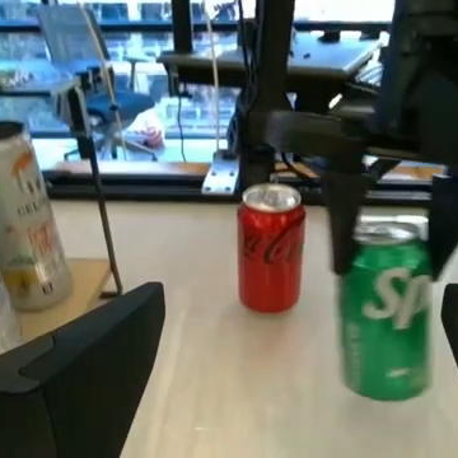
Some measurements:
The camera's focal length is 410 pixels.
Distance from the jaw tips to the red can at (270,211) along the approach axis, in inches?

Still 10.1 inches.

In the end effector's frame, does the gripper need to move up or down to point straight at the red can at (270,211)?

It's down in the gripper's frame.

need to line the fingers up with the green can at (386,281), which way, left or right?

Right!

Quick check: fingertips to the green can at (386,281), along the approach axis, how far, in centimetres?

About 12.9 centimetres, forward only.

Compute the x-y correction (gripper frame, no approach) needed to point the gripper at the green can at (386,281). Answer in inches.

You'd move 2.8 inches right and 2.3 inches down.

